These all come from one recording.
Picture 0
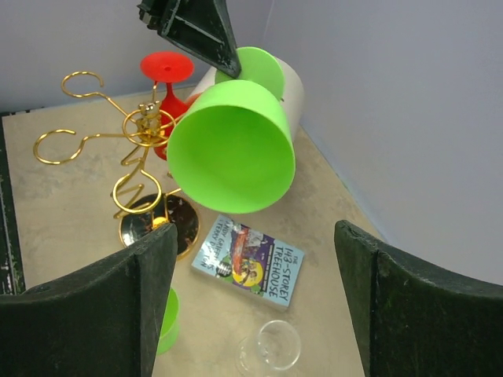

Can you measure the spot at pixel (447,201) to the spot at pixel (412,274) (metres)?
0.605 metres

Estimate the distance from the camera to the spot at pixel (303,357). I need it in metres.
0.555 metres

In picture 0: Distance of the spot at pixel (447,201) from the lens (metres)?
0.589 metres

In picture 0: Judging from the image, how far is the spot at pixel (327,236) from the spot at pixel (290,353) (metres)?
0.346 metres

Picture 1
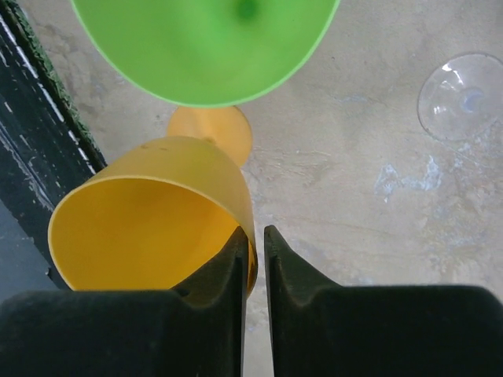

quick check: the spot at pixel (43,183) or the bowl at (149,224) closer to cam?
The bowl at (149,224)

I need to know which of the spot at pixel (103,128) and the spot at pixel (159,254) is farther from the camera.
The spot at pixel (103,128)

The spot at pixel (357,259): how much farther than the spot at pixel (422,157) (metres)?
0.050 metres

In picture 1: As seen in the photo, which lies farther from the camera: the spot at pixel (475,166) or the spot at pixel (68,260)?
The spot at pixel (475,166)

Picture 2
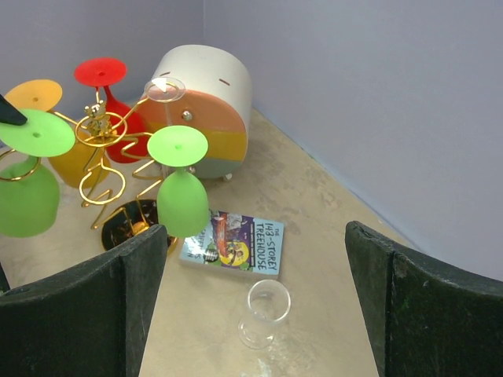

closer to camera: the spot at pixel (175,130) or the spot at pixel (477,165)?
The spot at pixel (175,130)

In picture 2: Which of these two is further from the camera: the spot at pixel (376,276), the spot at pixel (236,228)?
The spot at pixel (236,228)

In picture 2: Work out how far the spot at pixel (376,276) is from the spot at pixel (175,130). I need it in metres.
0.355 metres

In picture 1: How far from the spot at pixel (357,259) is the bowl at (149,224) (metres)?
0.222 metres

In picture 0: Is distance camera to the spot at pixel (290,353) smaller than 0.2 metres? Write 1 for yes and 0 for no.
0

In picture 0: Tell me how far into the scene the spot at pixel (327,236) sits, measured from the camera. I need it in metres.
0.707 metres

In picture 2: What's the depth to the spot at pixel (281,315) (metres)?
0.421 metres

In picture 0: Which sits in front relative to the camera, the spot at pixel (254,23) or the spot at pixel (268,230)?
The spot at pixel (268,230)

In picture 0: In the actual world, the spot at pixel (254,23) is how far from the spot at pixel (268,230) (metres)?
0.606 metres

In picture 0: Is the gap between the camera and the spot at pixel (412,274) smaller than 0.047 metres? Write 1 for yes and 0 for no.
0

